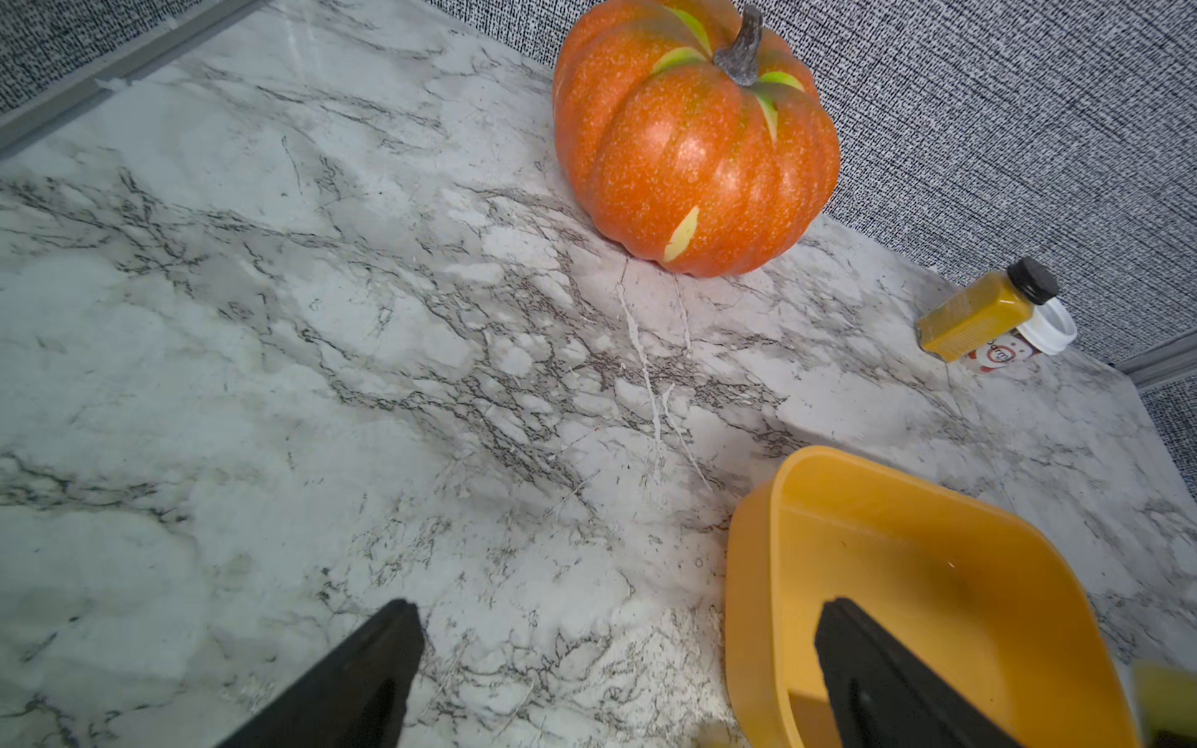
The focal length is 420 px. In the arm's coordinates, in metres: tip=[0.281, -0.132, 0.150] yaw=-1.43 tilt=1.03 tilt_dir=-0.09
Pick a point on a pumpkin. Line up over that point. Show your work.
Pumpkin: pixel (696, 131)
Where the gripper would land: (511, 626)
Gap right in the image ≈ 0.064 m
Gap up in the image ≈ 0.244 m
Image right, in the arm's axes = (cos(yaw), sin(yaw)) = (cos(-1.43), sin(-1.43)) = (0.140, -0.990)
Image up, in the arm's axes = (-sin(yaw), cos(yaw)) = (0.990, 0.140)
Move = gap right * image right + gap up * image up = 0.064 * (0.140, -0.990) + 0.244 * (0.990, 0.140) = (0.251, -0.029) m
New position = tip + move = (0.281, -0.132) + (0.251, -0.029) = (0.532, -0.161) m
Distance to move = sqrt(0.251^2 + (-0.029)^2) = 0.253 m
Lined up before moving (within 0.02 m)? 0.253 >= 0.02, so no
